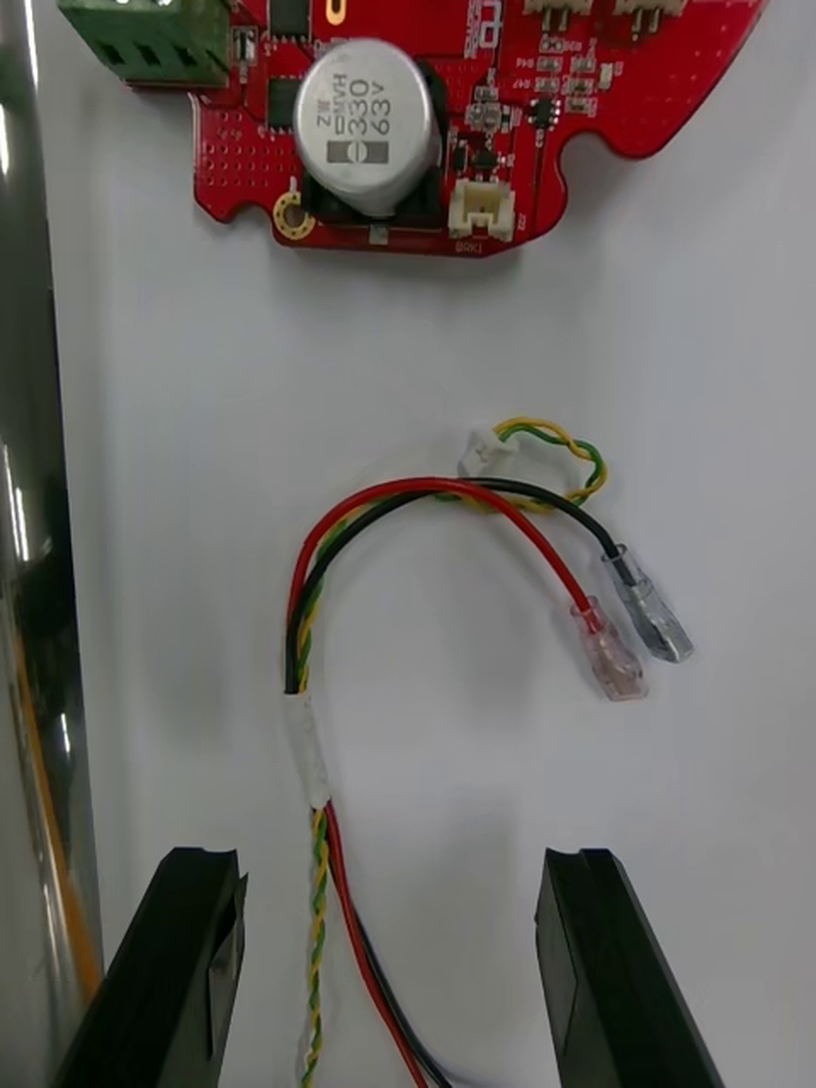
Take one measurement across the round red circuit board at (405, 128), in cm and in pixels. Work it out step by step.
Physical size ≈ 6.4 cm
Edges: (196, 128), (679, 128)
Apparent size = 679 − 196 = 483 px
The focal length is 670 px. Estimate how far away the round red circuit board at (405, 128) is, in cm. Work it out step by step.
Depth = focal length × physical size ÷ apparent size = 670 × 6.4 ÷ 483 = 8.9 cm
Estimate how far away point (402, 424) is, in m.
0.108
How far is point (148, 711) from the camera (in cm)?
12.2
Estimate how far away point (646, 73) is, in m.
0.082
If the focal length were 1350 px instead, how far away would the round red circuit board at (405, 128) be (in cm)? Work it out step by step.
Depth = focal length × physical size ÷ apparent size = 1350 × 6.4 ÷ 483 = 17.9 cm
